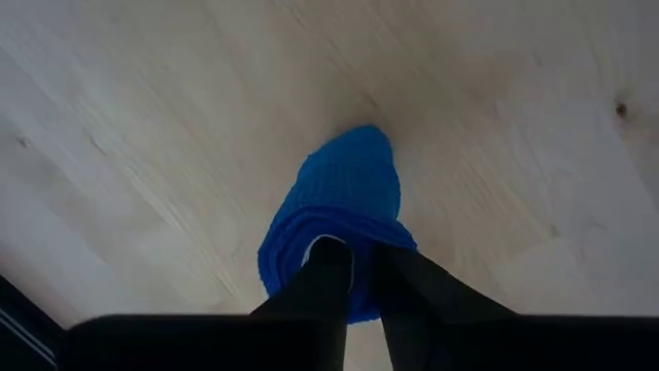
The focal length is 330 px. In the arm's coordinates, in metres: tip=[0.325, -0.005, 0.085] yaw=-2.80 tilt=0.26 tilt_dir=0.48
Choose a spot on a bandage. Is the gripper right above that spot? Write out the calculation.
Bandage: pixel (335, 223)
Going straight down, the gripper lands at: (388, 169)
Error right in the picture ≈ -0.005 m
Error up in the picture ≈ 0.016 m (as if seen from straight overhead; perspective puts the point's pixel below the landing spot)
Picture right, in the arm's axes = (cos(yaw), sin(yaw)) = (cos(-2.80), sin(-2.80)) = (-0.942, -0.335)
Picture up, in the arm's axes = (-sin(yaw), cos(yaw)) = (0.335, -0.942)
Move = error right × picture right + error up × picture up = -0.005 × (-0.942, -0.335) + 0.016 × (0.335, -0.942) = (0.010, -0.013) m
Goal = tip + move = (0.325, -0.005) + (0.010, -0.013) = (0.335, -0.018) m
Distance to move = √(0.010² + (-0.013)²) = 0.016 m
Lined up (within 0.02 m)? 0.016 < 0.02, so yes
